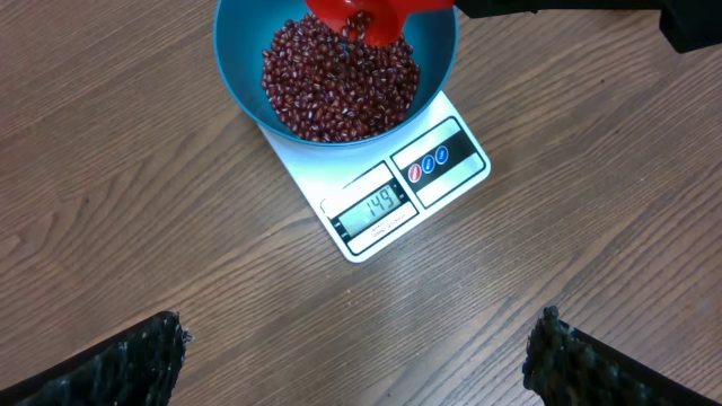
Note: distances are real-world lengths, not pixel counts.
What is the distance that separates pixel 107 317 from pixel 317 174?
0.225m

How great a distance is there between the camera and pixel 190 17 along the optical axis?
0.361 metres

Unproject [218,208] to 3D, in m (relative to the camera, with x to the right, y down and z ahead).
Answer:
(-0.132, 0.003, 0.334)

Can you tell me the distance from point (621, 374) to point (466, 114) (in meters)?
0.305

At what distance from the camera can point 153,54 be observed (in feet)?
1.168

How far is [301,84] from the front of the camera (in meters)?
0.290

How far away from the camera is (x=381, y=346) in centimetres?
31.6

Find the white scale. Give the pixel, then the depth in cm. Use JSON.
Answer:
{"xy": [451, 182], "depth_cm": 31.9}

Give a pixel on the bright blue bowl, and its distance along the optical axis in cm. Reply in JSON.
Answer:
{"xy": [243, 79], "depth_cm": 27.3}

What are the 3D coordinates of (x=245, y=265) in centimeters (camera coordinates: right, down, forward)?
(-10.5, 5.5, 32.6)

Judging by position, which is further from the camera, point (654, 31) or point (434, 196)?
point (654, 31)

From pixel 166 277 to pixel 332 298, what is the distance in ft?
0.490

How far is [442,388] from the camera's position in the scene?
0.311 meters

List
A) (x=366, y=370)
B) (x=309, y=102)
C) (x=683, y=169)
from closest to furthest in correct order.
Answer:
(x=309, y=102)
(x=366, y=370)
(x=683, y=169)

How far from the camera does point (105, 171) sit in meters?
0.339

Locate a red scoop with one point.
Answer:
(367, 12)

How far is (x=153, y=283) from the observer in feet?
1.065

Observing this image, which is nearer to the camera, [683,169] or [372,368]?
[372,368]

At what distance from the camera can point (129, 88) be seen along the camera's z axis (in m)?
0.351

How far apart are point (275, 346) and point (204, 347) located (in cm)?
6.2
